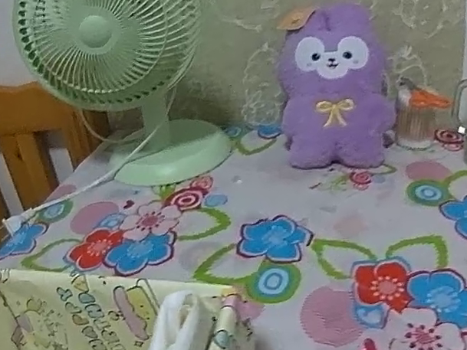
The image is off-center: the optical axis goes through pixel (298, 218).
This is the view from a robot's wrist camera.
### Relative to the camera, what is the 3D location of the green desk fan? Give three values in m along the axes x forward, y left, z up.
0.411, 0.192, 0.228

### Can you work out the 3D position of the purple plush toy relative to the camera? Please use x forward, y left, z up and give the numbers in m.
0.557, -0.043, 0.202

